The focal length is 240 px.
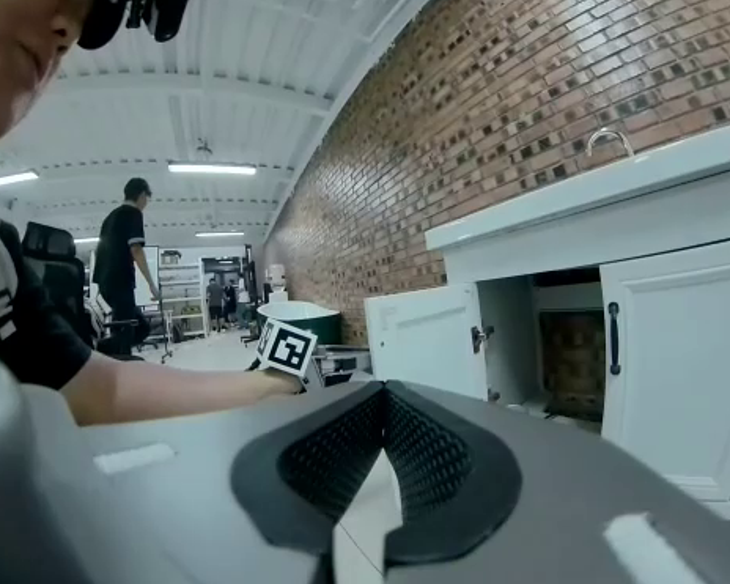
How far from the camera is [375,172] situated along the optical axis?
1567 millimetres

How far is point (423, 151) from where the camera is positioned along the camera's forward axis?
113.8 centimetres

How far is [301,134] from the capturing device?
105.56 inches

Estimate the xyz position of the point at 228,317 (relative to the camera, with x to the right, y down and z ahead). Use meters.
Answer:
(-3.037, 0.601, 5.012)

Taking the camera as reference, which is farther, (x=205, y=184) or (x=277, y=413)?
(x=205, y=184)

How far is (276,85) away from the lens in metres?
1.850

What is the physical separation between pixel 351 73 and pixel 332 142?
72.9 cm

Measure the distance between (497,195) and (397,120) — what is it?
903mm

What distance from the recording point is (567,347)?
673 millimetres

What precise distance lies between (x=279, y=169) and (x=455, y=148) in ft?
10.924

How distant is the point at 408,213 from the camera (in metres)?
1.325

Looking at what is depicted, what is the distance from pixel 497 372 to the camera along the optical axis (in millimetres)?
606

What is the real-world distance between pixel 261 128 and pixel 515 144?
2.948 metres

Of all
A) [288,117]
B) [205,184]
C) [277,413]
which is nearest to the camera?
[277,413]

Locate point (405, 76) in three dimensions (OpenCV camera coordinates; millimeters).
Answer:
(232, -1359, 1141)

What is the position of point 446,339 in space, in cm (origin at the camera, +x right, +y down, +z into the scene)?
(16.4, 9.9, 47.0)

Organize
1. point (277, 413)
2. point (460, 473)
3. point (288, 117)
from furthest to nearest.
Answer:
point (288, 117) → point (277, 413) → point (460, 473)

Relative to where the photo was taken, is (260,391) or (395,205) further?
(395,205)

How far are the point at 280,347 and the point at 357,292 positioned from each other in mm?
1613

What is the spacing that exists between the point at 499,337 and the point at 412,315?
0.361 metres

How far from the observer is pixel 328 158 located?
2269mm

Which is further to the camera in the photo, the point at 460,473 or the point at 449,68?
the point at 449,68

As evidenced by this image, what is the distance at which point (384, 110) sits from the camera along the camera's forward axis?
4.502ft
